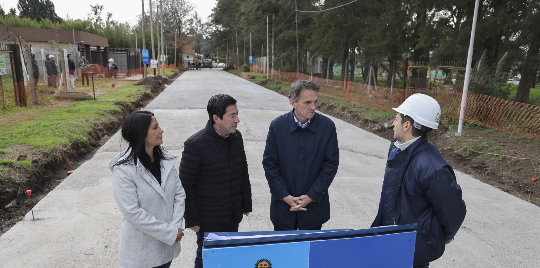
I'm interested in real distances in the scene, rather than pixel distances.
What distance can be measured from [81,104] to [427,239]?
42.3ft

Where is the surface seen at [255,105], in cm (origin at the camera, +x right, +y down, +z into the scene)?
(-63, -125, 1541)

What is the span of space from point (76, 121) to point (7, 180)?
175 inches

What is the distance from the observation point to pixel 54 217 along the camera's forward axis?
14.9 ft

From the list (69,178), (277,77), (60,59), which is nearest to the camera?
(69,178)

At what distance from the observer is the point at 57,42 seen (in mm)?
17844

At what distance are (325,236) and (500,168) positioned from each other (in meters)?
6.90

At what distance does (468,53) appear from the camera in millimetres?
9055

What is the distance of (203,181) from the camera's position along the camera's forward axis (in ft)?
9.23

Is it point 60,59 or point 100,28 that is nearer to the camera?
point 60,59

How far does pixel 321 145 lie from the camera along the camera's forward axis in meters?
2.87

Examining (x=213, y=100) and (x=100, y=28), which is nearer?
(x=213, y=100)

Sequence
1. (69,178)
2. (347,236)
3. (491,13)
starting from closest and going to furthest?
(347,236) → (69,178) → (491,13)

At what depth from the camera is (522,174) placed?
6.70 metres

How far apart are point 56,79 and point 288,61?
21.4m

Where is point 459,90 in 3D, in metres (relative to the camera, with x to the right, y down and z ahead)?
(5.86, -1.33, 10.66)

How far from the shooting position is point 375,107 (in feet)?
48.1

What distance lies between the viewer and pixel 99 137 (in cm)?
902

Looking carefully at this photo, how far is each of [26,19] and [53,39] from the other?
7.75 m

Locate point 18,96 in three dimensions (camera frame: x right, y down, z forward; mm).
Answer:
(-8193, -1215, 11273)

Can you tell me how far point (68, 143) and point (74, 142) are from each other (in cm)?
27

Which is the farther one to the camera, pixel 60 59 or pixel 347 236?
pixel 60 59

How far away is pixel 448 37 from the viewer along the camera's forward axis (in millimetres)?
12055
